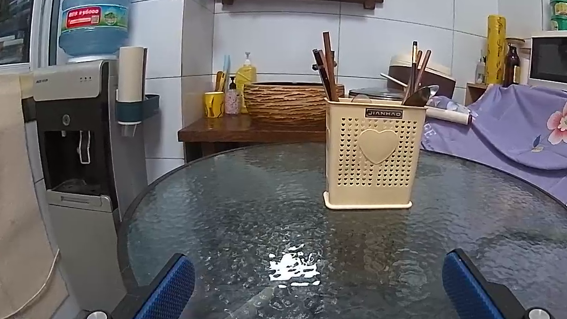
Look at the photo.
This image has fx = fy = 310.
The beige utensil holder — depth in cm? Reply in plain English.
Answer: The camera is 42.0 cm from the beige utensil holder.
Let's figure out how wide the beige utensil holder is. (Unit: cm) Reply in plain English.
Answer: About 13.4 cm, judging by the image.
